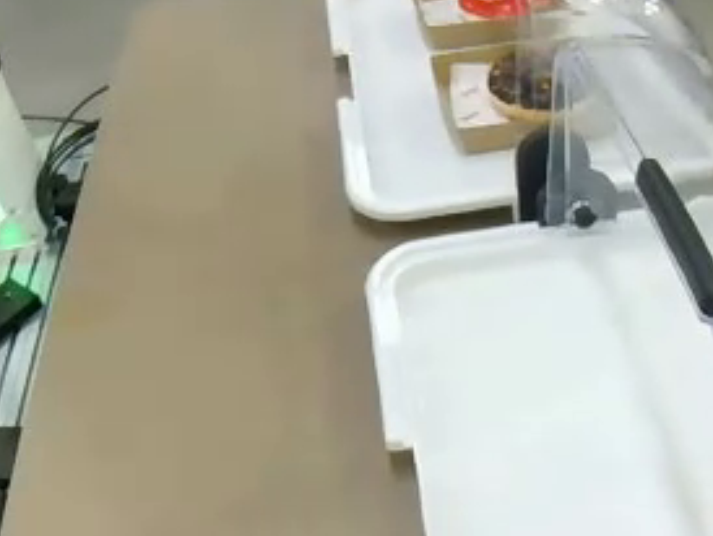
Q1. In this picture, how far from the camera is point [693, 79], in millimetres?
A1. Depth: 508 mm.

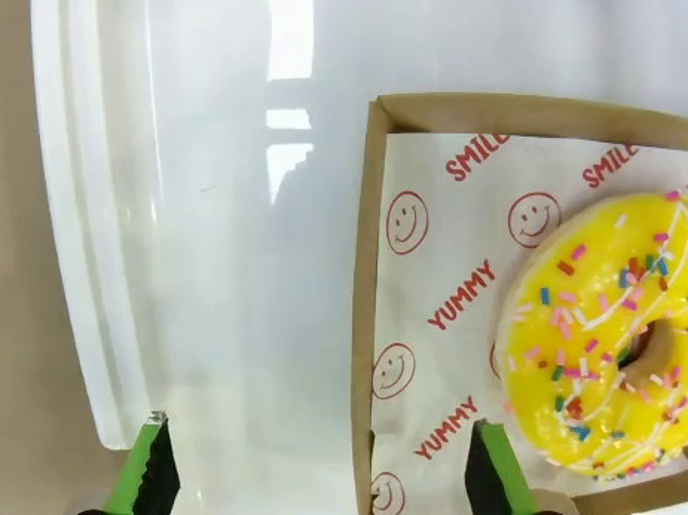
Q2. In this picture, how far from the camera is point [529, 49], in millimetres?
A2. Depth: 145 mm.

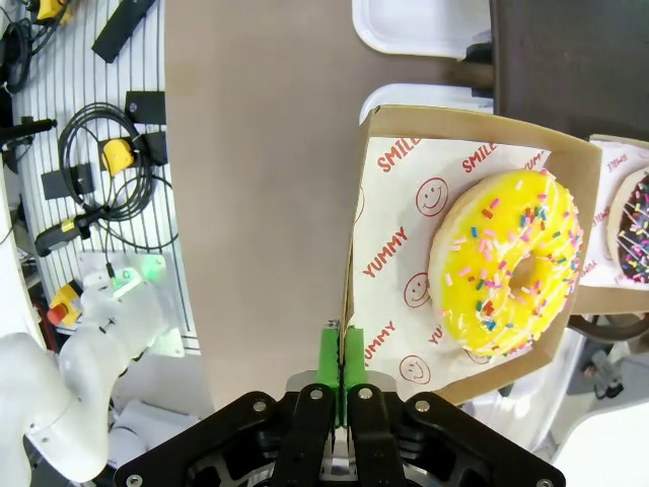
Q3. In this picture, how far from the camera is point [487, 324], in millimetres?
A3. Depth: 149 mm.

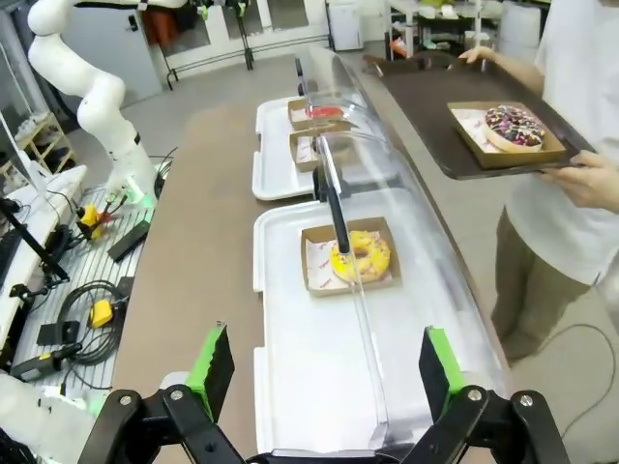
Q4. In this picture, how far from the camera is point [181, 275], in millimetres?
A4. Depth: 617 mm.

